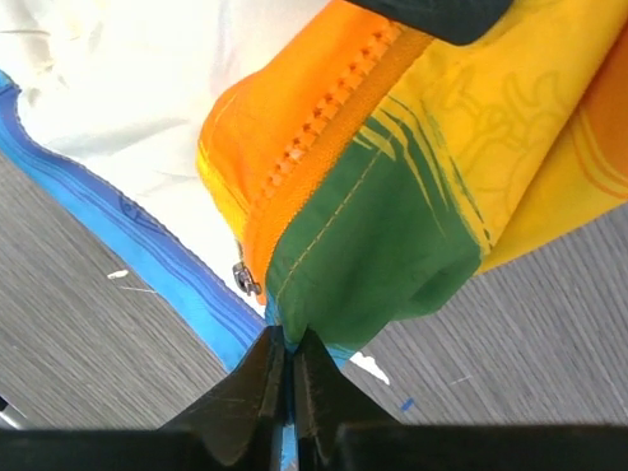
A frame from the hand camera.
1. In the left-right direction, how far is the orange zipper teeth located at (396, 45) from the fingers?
right 2.0 centimetres
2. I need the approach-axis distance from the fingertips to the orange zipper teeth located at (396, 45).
1.0 centimetres
